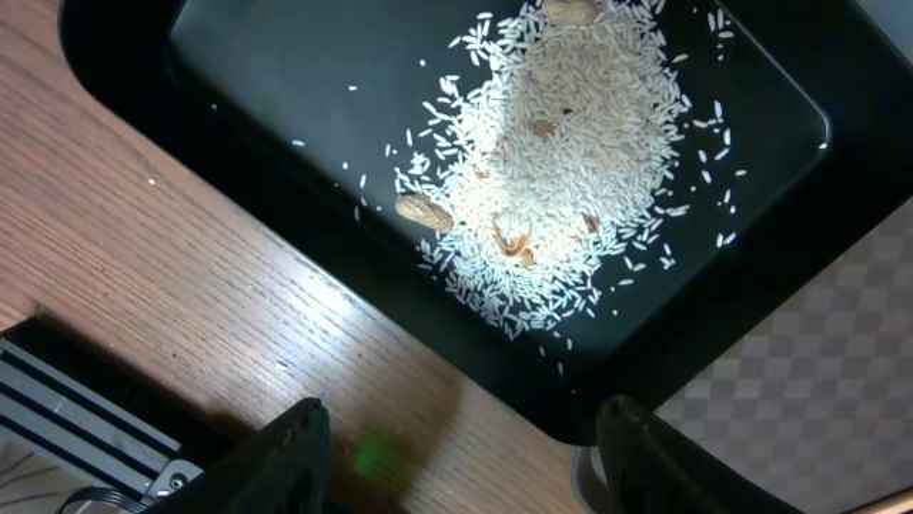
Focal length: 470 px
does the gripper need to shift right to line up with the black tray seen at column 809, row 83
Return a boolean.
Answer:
True
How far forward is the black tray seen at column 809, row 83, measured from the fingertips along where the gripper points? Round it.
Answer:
5 inches.
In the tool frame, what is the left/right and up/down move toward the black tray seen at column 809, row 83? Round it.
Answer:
Right 6 inches / up 2 inches.
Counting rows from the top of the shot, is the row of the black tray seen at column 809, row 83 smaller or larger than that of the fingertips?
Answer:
Smaller.
